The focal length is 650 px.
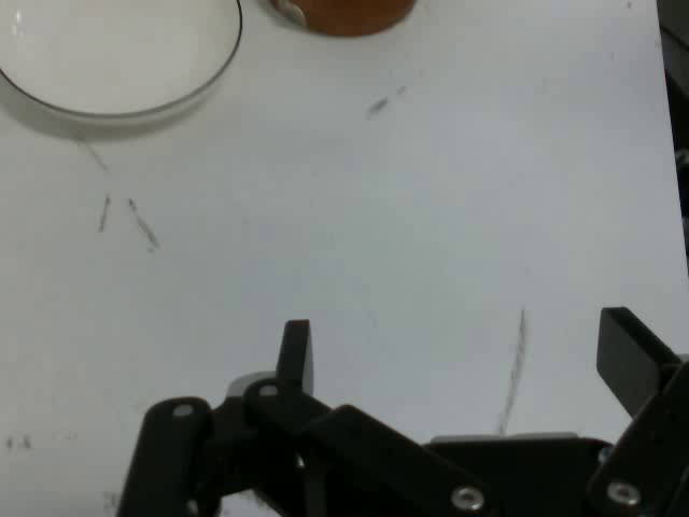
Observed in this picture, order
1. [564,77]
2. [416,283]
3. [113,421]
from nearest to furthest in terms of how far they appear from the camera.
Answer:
1. [113,421]
2. [416,283]
3. [564,77]

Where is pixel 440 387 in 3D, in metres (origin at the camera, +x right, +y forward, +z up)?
(0.060, 0.407, -0.081)

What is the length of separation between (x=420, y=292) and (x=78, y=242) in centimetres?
22.5

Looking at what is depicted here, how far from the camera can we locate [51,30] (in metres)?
0.480

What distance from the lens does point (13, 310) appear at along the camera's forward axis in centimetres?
39.6

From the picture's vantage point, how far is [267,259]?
0.433 meters

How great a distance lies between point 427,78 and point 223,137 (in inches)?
6.78

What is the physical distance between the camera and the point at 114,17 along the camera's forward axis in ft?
1.632

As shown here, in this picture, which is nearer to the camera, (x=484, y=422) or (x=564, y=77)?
(x=484, y=422)

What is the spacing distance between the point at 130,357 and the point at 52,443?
0.062 meters

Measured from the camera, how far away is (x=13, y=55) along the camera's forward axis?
45.5 centimetres

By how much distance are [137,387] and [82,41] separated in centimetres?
26.5

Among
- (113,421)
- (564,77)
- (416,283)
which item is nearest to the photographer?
(113,421)

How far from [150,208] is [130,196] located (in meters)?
0.016

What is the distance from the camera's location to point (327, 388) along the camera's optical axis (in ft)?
1.302

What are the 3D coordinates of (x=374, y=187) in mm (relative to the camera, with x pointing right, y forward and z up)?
(21, 471, 51)

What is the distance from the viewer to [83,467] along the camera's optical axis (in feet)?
1.179

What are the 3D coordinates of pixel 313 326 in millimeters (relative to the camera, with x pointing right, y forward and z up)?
(-20, 414, -44)

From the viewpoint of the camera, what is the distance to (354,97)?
50.5 centimetres

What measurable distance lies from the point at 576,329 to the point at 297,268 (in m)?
0.191

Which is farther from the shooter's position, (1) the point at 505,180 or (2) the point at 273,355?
(1) the point at 505,180

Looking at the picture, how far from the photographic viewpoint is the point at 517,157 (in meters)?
0.499

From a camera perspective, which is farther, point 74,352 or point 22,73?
point 22,73
